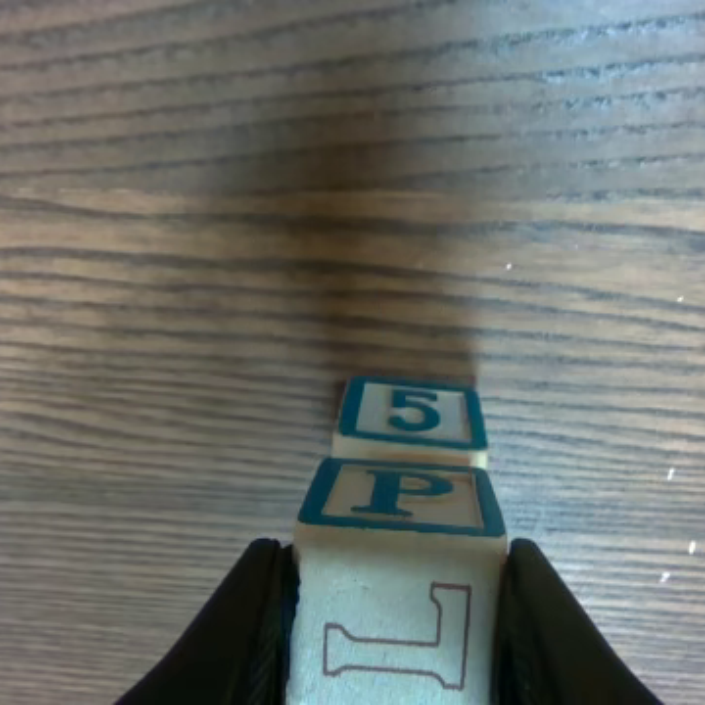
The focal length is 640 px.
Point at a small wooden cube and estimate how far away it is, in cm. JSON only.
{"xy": [410, 422], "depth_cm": 12.7}
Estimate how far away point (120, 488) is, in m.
0.164
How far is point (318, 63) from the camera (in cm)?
12.5
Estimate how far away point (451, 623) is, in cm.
8.8
